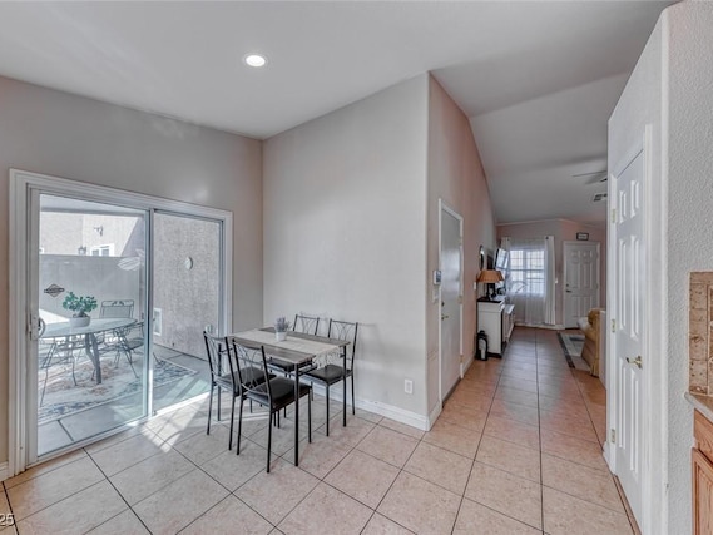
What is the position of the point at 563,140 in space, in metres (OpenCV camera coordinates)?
(2.78, -1.71, 4.24)

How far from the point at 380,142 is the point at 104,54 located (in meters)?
2.15

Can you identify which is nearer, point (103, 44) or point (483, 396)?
point (103, 44)

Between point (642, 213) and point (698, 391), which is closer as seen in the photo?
point (698, 391)

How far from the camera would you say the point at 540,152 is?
4626 mm

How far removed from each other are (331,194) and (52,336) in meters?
2.66

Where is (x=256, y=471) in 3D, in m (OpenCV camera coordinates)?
(-0.70, 1.42, 2.09)

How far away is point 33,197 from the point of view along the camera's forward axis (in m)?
2.15

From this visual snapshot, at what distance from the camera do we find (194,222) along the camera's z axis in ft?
10.7

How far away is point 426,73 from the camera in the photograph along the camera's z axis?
8.55 feet

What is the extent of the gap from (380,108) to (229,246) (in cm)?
221

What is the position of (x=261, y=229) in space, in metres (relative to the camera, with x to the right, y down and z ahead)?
(-1.23, -0.48, 3.86)

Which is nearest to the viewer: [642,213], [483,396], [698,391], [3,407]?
[698,391]

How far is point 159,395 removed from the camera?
2.96m

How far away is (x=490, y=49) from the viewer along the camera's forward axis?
2.36m

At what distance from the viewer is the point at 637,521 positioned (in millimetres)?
1725

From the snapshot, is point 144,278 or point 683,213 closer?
point 683,213

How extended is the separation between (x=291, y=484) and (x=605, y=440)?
8.00 ft

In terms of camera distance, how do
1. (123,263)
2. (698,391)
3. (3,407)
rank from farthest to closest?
(123,263), (3,407), (698,391)

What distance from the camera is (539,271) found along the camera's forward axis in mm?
7644

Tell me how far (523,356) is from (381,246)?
11.8 feet

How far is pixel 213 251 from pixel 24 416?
2.00 meters

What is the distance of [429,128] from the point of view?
2663 millimetres
